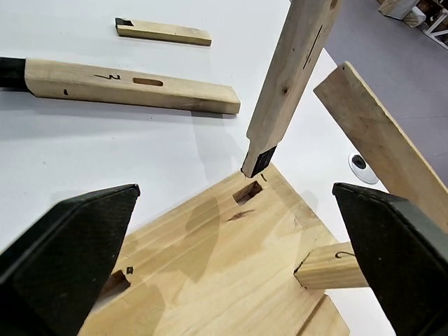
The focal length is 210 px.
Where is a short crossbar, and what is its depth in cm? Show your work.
Pixel: (162, 31)
Edge pixels: (115, 26), (211, 38)
Apparent size = √((211 - 115)² + (38 - 26)²) = 97 px
Real size ≈ 14.4 cm
Distance from the camera = focal length × real size / apparent size = 210 × 14.4 / 97 = 31.2 cm
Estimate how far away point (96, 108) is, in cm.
23.4
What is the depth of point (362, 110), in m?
0.14
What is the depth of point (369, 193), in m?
0.07
